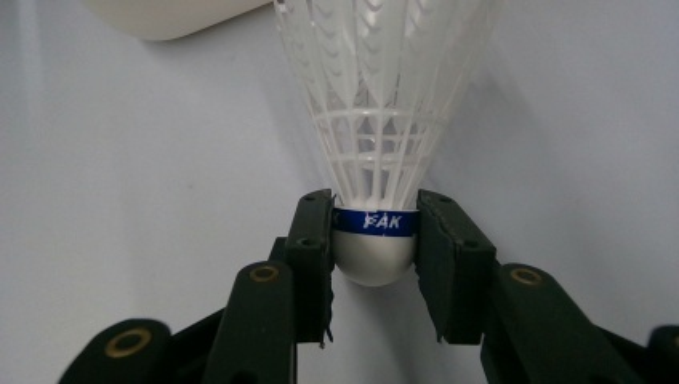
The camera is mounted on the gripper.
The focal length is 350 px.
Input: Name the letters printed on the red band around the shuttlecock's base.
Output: The band is blue, not red, and the visible letters look like "FAK".
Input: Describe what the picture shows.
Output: A dark two-fingered gripper is closed around the base of a white shuttlecock over a plain pale surface, with part of an off-white object at the top left.
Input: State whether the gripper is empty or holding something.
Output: Holding something
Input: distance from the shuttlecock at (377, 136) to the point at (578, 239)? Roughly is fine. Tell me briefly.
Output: Around 0.08m, point to point.
